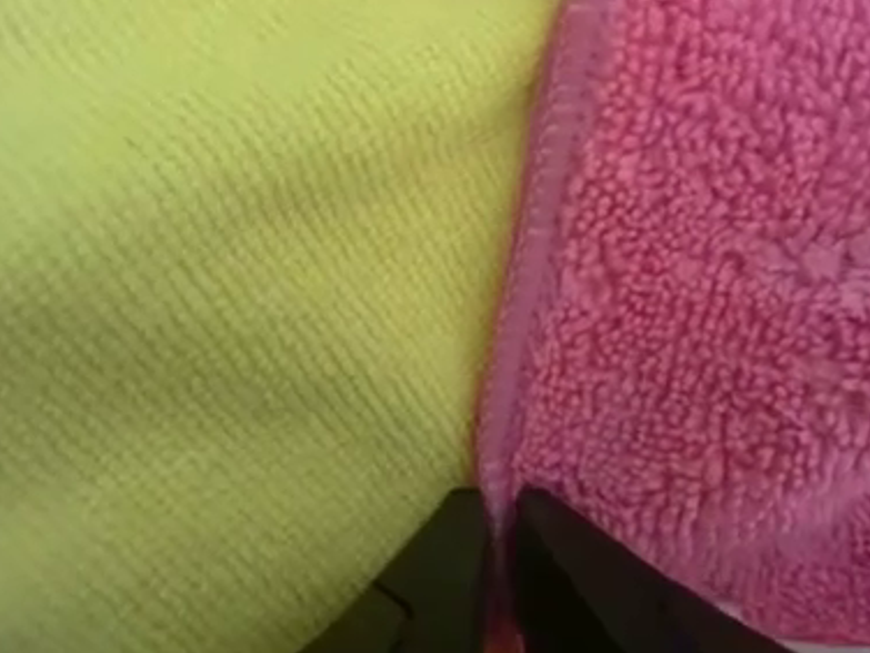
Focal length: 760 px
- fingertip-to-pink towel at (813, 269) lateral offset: Right: 4.0 centimetres.
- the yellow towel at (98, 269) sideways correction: Left: 4.7 centimetres.
